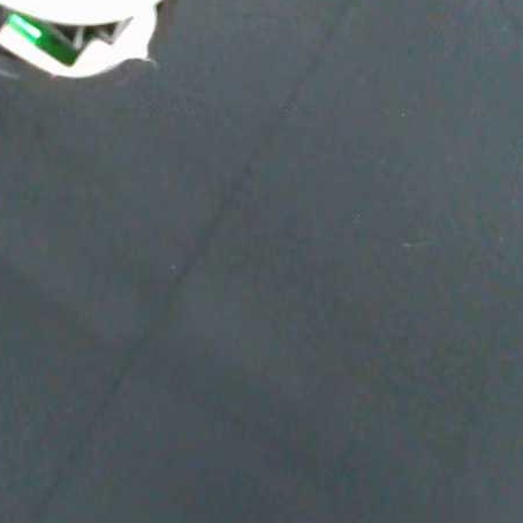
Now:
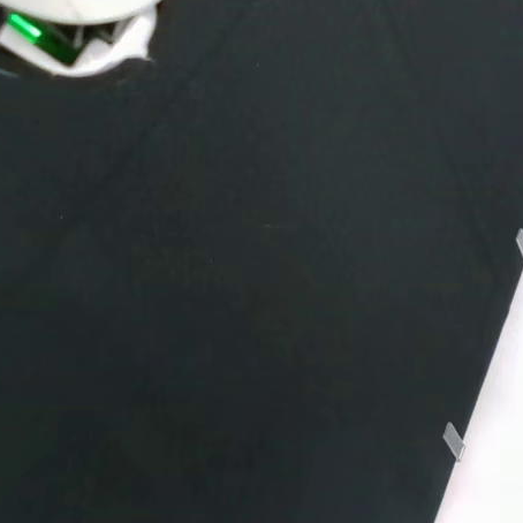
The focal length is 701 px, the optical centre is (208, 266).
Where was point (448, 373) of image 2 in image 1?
out of view
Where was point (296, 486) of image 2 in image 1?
out of view
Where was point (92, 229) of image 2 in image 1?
[207, 277]
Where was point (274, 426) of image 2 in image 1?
[463, 474]
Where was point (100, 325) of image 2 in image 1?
[233, 378]
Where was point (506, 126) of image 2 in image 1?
out of view
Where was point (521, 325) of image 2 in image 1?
out of view
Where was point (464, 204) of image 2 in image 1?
out of view
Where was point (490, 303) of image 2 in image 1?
out of view
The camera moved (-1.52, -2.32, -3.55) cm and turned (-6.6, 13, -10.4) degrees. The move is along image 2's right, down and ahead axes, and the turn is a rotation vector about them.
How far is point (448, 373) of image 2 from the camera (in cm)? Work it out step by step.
Same point in image 1: out of view, so can't triangulate
Estimated depth ≈ 70.5 cm
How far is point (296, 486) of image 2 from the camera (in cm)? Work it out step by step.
Same point in image 1: out of view, so can't triangulate
Estimated depth ≈ 52.9 cm
